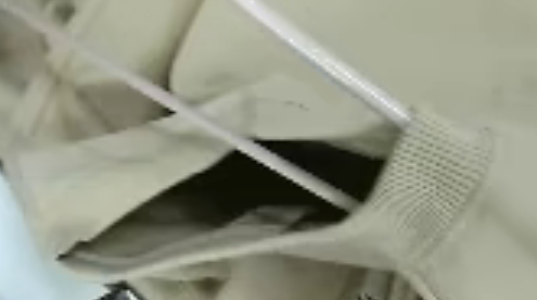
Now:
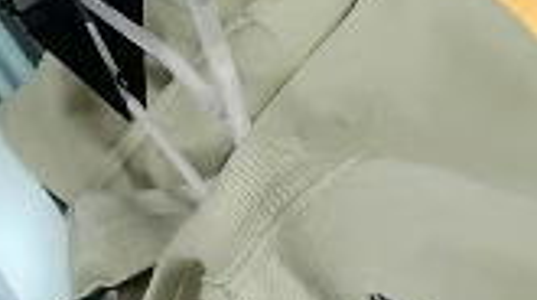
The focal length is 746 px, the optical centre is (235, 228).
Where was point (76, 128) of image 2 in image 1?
out of view
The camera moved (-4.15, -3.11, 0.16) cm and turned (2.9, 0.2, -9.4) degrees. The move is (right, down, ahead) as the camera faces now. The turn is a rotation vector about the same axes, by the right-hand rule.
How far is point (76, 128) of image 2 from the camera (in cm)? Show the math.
In image 1: out of view, so can't triangulate
Depth by eye ≈ 51.6 cm
